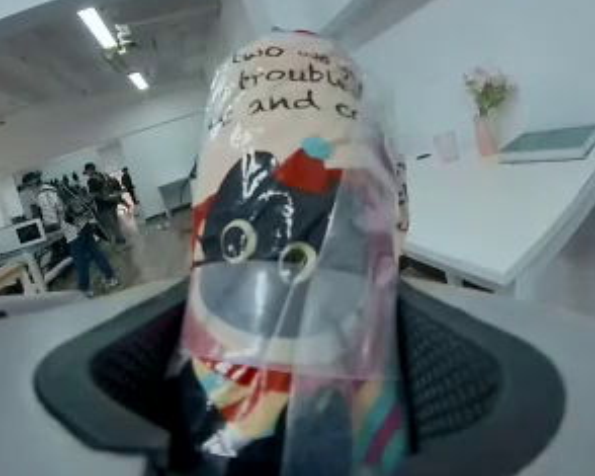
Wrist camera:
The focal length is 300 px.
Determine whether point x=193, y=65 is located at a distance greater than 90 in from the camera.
yes
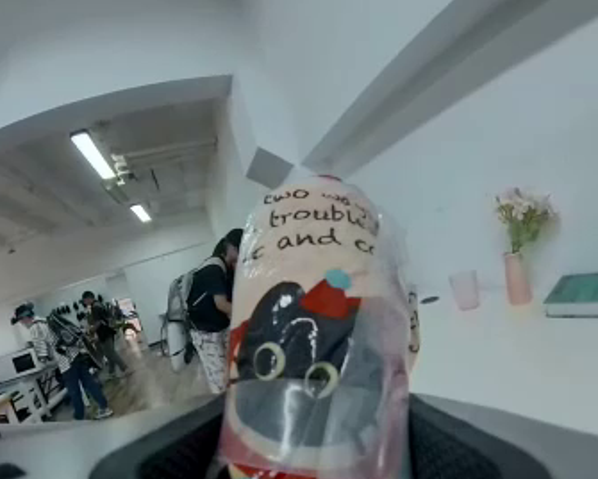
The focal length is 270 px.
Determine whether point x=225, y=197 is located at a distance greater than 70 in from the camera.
yes
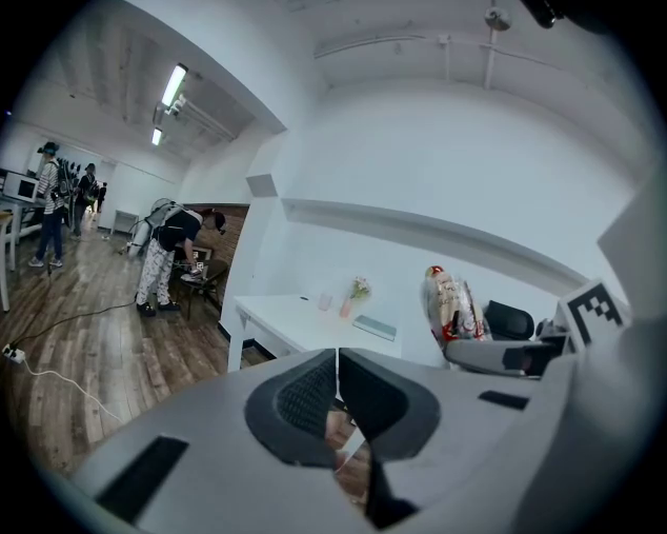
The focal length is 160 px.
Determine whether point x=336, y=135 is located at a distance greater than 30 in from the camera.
yes
